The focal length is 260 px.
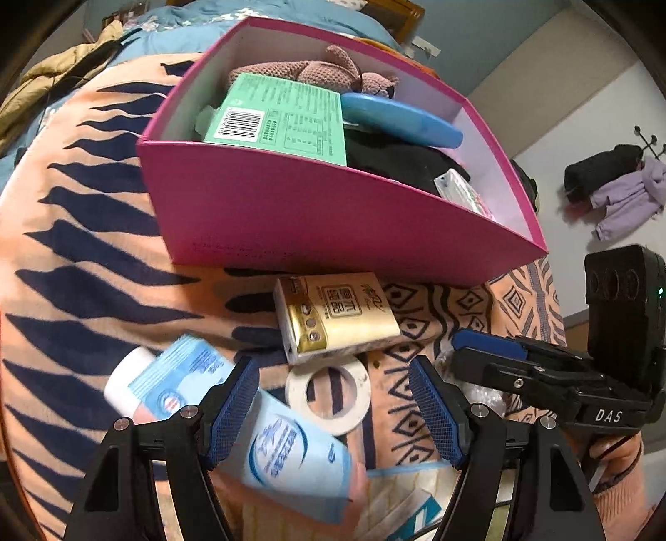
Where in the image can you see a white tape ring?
(329,393)

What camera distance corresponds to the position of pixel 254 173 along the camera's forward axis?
0.083m

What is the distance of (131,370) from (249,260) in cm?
9.7

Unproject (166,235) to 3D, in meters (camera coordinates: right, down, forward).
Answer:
(-0.090, -0.031, 0.114)

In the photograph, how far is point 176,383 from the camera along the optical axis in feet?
0.352

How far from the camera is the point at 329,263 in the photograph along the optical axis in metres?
0.167

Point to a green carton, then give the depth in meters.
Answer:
[283,121], 0.137 meters

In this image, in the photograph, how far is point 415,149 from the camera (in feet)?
0.660

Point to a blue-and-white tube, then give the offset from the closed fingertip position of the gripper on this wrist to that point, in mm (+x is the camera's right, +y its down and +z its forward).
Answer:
(279,444), offset (-30, 47, -11)

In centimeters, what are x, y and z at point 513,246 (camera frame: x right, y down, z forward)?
(13.3, -3.4, 15.6)

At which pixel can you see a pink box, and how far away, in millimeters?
[316, 225], 123 millimeters

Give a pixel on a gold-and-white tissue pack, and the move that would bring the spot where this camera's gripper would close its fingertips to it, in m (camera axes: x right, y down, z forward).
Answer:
[333, 316], offset (0.000, -0.021, 0.018)

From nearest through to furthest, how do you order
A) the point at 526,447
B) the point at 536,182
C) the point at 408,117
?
the point at 526,447
the point at 408,117
the point at 536,182

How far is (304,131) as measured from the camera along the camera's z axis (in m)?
0.140

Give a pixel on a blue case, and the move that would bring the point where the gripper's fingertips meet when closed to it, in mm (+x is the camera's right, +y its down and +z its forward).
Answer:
(400, 121), offset (57, -184, 51)

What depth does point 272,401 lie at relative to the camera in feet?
0.451

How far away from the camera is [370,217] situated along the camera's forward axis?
0.389 feet

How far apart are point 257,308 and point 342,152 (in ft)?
0.376

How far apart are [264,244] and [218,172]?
6.0 centimetres

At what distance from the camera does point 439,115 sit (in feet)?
0.847

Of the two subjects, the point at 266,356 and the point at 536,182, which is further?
the point at 536,182

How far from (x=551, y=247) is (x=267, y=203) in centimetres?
169.1

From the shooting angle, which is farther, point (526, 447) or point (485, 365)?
point (485, 365)
